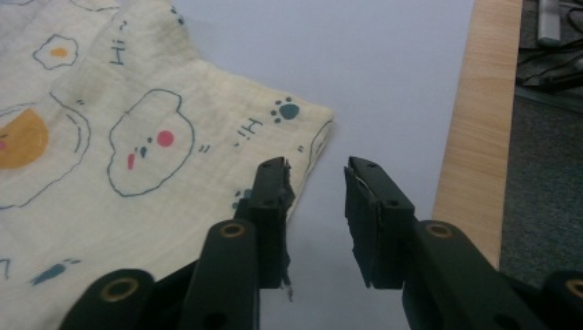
The estimated depth of pixel (564, 113) from the camera is 982 millimetres.
The camera's distance to pixel (579, 143) is greater than its distance to pixel (316, 58) by 729 millimetres.
The estimated depth of pixel (476, 200) from the camera is 167 millimetres.
In the real scene, pixel (345, 233) and pixel (329, 142) are separated by 51 millimetres, point to point.
The 3D distance between pixel (476, 200) and pixel (564, 113) comes to 1159 millimetres.
Pixel (252, 112) is at a depth of 160 millimetres.
Subtracting the depth of pixel (345, 233) from that of pixel (329, 142) gives 25 millimetres.
Measured in 3D, the distance from pixel (316, 58) to pixel (252, 112) is 69 millimetres.
